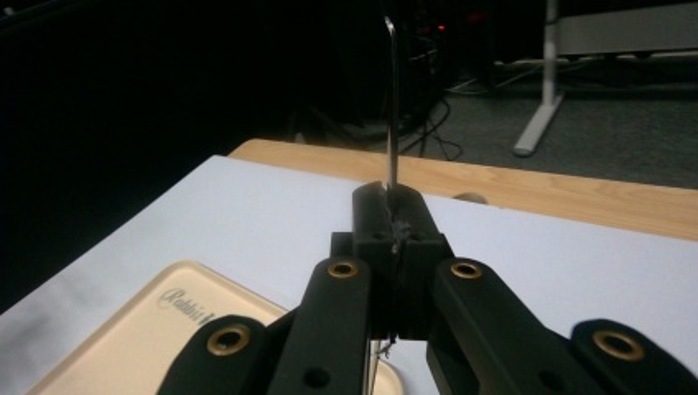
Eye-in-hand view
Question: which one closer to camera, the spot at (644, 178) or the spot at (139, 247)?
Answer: I'd say the spot at (139, 247).

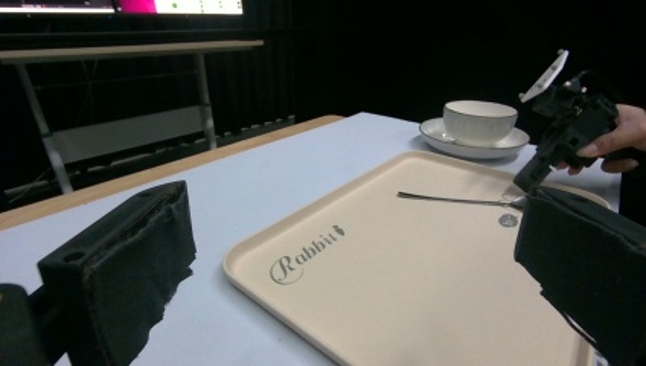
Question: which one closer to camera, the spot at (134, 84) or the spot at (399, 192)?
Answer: I'd say the spot at (399, 192).

